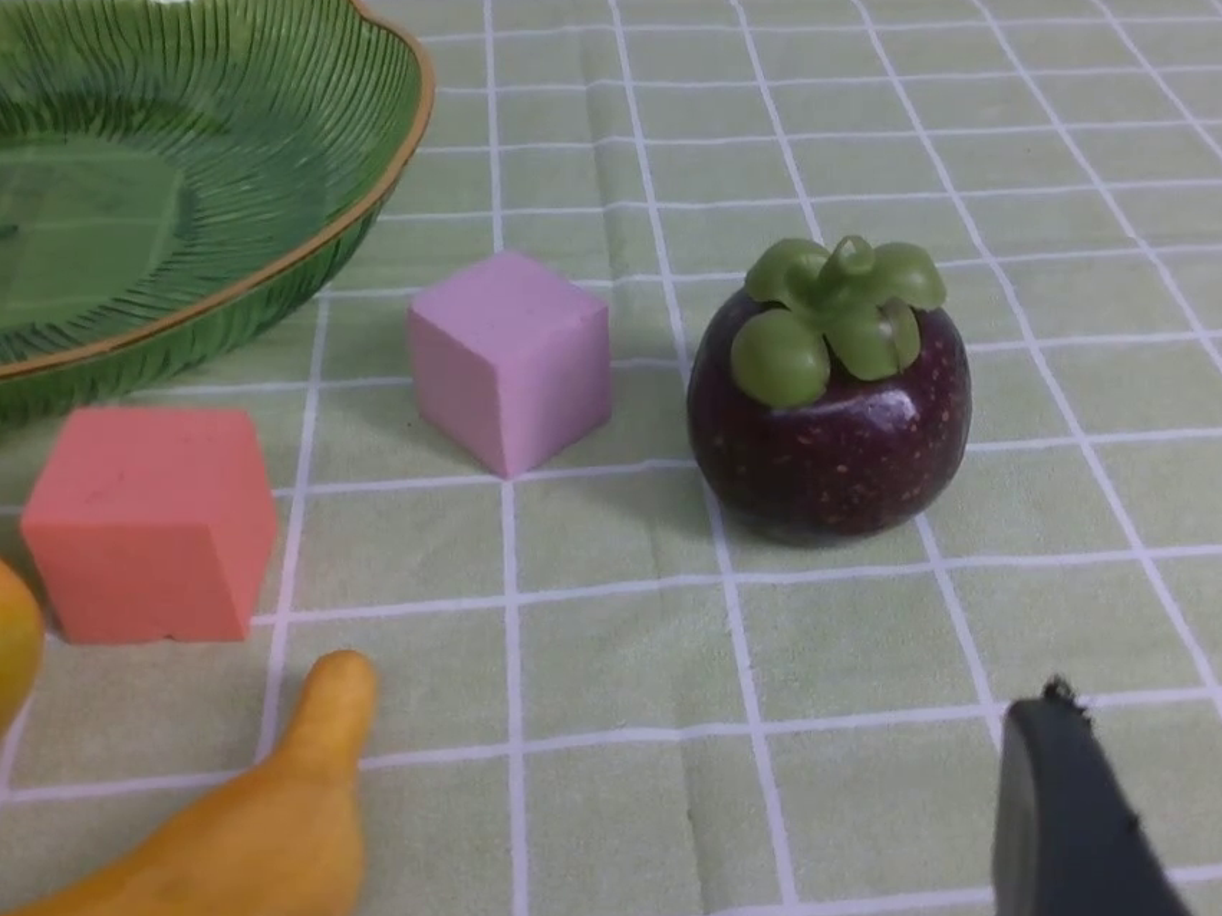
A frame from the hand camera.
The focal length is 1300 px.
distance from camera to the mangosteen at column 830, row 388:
26 cm.
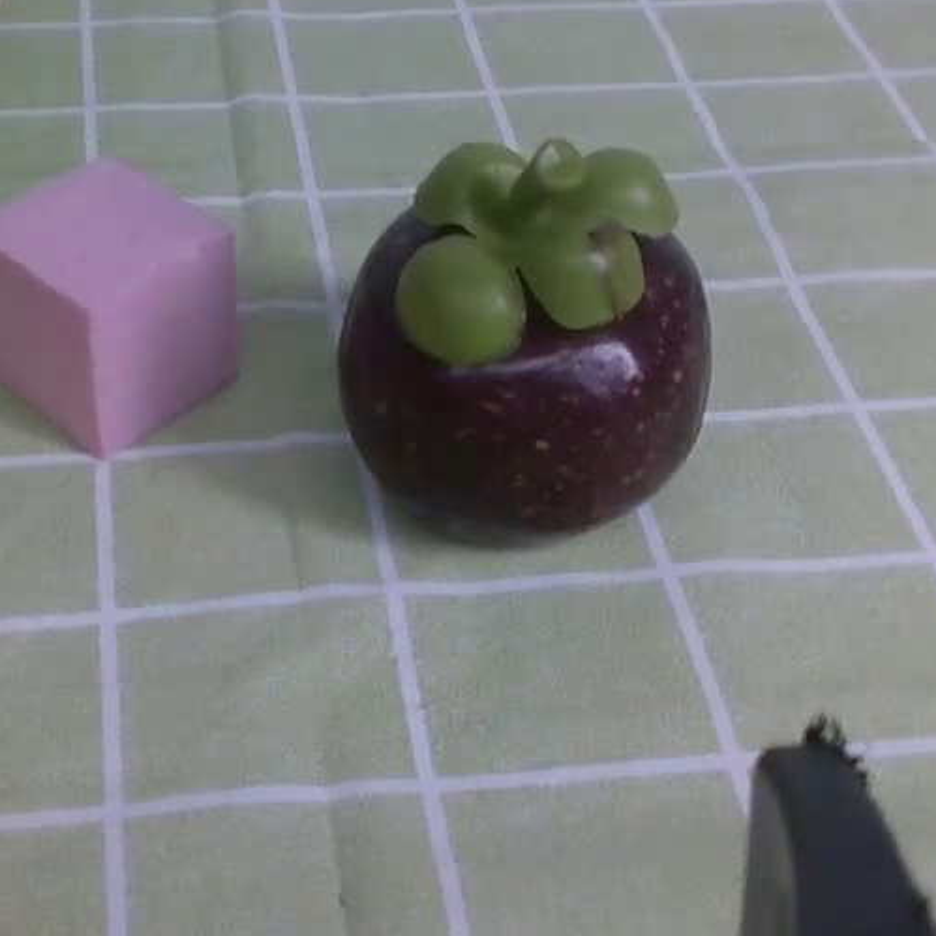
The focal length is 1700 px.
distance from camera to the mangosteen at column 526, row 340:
26 cm.
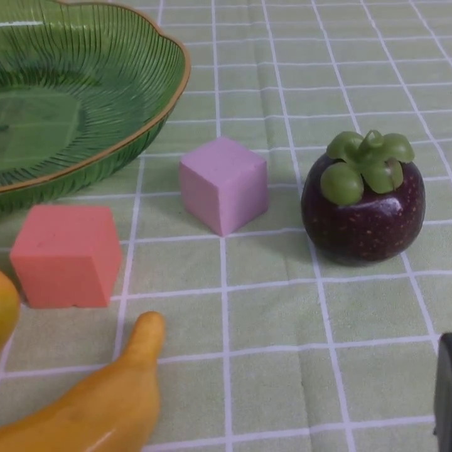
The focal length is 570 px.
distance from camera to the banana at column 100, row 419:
19 cm.
